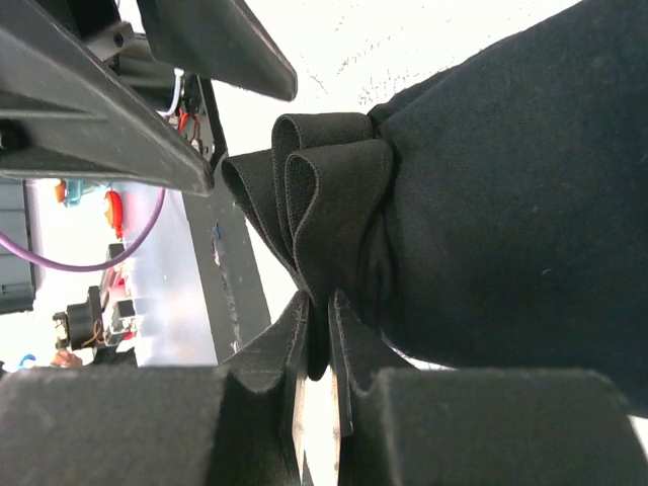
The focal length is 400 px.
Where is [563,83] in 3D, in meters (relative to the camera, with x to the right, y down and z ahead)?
(0.063, -0.043, 0.104)

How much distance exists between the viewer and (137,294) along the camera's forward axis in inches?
26.06

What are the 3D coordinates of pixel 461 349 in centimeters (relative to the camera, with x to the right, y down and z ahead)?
(4.6, 3.4, 13.2)

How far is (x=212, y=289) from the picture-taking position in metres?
0.356

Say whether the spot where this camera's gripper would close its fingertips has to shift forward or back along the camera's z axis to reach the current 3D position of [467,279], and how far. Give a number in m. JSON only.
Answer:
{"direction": "back", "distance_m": 0.021}

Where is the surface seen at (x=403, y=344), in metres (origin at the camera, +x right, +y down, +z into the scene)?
(0.031, 0.038, 0.154)

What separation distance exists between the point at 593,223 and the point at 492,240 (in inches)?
1.08

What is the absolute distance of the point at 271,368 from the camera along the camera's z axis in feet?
0.252

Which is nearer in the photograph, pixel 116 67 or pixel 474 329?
pixel 474 329

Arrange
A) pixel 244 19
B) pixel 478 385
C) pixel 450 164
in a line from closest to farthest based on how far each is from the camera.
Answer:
pixel 478 385 < pixel 450 164 < pixel 244 19

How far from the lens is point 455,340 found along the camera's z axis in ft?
0.439

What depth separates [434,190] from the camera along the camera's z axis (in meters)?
0.135

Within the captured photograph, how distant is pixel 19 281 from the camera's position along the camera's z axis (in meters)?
2.031

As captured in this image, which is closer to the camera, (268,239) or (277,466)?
(277,466)

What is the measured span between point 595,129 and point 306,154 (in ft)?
0.253

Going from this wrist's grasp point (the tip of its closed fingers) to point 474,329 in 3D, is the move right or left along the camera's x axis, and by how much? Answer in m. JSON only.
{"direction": "right", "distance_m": 0.050}

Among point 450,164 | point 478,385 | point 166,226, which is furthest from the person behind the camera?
point 166,226

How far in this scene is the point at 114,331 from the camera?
776mm

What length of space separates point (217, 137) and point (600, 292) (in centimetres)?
28.7

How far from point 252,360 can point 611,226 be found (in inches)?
3.50

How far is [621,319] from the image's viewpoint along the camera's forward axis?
0.309 ft

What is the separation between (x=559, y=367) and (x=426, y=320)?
4.5 cm

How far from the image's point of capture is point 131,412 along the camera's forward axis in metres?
0.032

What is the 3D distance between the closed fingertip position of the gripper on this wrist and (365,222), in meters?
0.034

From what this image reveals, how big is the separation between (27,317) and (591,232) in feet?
8.213

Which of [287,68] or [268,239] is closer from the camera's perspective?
[268,239]

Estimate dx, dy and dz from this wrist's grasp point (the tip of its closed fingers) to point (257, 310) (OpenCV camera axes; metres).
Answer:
(-0.046, 0.026, 0.134)
